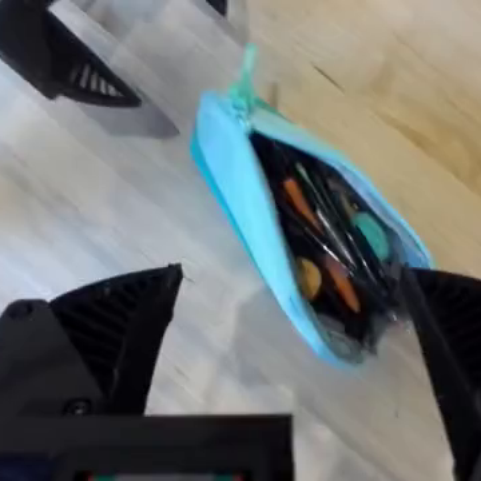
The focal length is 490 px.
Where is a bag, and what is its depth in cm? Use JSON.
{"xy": [243, 132], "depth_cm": 32.4}
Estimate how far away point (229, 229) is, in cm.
41.8
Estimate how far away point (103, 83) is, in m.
0.342
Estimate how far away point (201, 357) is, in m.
0.411
